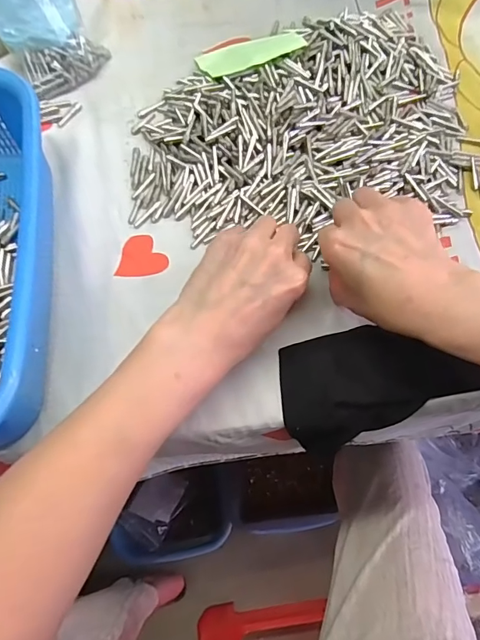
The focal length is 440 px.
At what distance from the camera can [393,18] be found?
451mm

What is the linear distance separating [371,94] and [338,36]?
2.65 inches

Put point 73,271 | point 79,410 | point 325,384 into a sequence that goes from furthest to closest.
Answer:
point 73,271
point 325,384
point 79,410

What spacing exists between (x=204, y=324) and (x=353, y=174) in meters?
0.193

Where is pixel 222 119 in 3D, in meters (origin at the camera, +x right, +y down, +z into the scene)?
(-0.013, -0.172, 0.390)

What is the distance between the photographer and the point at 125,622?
65.5 cm

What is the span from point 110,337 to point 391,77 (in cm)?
35.1

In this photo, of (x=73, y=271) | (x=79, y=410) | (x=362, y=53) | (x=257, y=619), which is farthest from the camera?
(x=257, y=619)

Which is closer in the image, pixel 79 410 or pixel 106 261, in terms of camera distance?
pixel 79 410

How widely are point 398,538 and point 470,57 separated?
52.5cm

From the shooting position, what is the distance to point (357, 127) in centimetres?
38.4

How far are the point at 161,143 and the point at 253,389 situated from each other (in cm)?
23.4

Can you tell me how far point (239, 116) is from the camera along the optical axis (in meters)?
0.385

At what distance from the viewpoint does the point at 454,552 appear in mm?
648

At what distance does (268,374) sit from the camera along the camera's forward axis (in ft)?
1.027

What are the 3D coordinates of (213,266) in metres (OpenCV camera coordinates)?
(-0.015, -0.032, 0.274)

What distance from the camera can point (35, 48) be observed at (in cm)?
42.0

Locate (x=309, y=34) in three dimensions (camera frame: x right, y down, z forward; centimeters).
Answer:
(6.9, -27.5, 43.1)

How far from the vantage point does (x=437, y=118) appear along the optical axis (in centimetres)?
39.0

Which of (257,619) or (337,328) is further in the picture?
(257,619)

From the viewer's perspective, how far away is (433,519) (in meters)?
0.515

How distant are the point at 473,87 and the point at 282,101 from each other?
7.51 inches

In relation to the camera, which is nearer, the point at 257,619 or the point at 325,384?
the point at 325,384
